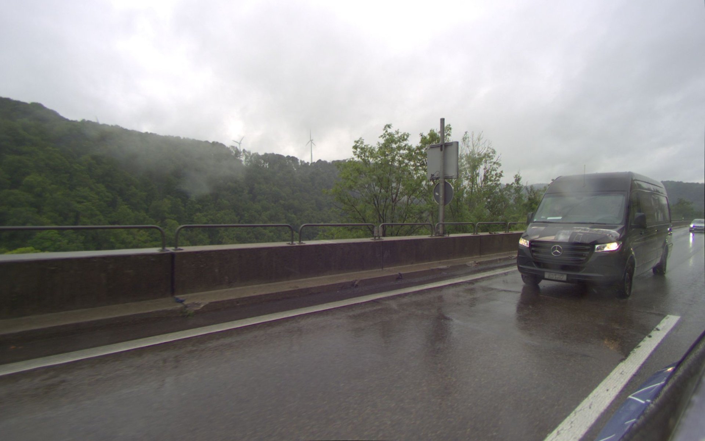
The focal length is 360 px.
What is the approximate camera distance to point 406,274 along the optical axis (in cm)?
880

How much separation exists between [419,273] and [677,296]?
5007 mm

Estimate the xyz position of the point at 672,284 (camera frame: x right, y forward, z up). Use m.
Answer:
(7.40, 8.31, -1.49)

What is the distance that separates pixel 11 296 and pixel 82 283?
0.74m

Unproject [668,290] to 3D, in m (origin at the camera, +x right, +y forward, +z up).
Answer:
(6.62, 7.53, -1.46)

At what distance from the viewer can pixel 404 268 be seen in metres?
9.33

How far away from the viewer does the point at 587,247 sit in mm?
6960

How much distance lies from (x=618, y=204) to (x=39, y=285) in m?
10.7

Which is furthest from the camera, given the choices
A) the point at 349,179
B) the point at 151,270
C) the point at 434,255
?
the point at 349,179

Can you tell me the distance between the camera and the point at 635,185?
772 cm

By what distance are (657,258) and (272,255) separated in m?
8.40

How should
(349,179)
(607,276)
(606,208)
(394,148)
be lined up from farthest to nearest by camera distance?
(394,148), (349,179), (606,208), (607,276)

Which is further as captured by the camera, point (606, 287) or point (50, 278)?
point (606, 287)

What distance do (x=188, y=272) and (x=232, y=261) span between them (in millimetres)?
768

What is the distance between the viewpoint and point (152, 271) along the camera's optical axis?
568 centimetres

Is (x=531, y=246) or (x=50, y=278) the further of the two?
(x=531, y=246)

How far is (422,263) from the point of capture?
10.2 metres

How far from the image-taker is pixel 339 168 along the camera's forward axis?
20.3 m

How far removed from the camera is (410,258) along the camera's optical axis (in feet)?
32.5

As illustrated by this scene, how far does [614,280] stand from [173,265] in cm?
783

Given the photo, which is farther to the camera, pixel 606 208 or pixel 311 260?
pixel 606 208

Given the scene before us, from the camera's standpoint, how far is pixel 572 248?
7.12 meters

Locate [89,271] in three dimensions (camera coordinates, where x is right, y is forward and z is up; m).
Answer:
(-3.66, 5.16, -0.75)
